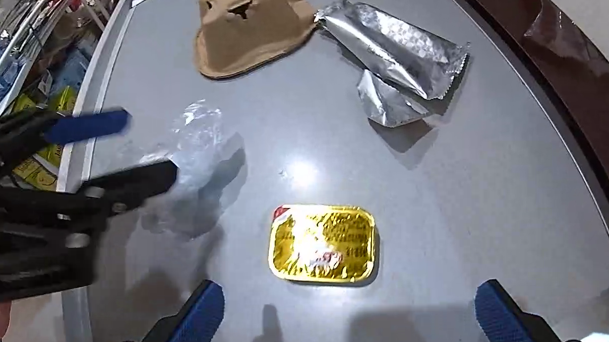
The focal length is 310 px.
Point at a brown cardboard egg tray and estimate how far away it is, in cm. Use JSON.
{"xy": [251, 30], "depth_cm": 19.6}
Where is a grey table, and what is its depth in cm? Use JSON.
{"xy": [468, 189], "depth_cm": 15.9}
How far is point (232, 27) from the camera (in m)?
0.189
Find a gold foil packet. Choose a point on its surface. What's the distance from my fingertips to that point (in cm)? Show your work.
Where the fingertips would meet: at (354, 286), depth ≈ 12.9 cm
Gold foil packet: at (324, 244), depth ≈ 13.9 cm
Ahead = object depth − fingertip depth = 13.9 − 12.9 = 1.0 cm
Right of the fingertips ≈ -1.3 cm
Down from the fingertips ≈ -1.7 cm
Straight-line distance = √(ahead² + right² + down²) = √(1.0² + (-1.3)² + (-1.7)²) = 2.4 cm
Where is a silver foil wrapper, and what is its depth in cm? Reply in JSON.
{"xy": [392, 55], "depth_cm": 17.5}
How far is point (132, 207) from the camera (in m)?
0.109
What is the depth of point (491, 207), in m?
0.154
